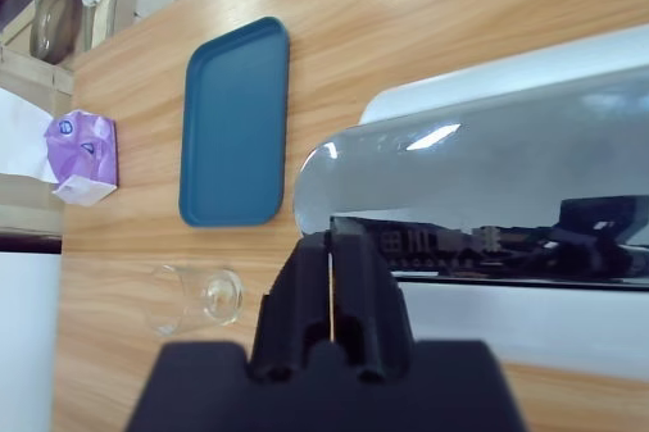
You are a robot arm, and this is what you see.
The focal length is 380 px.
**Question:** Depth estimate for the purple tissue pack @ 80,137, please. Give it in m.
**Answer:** 0.571 m.

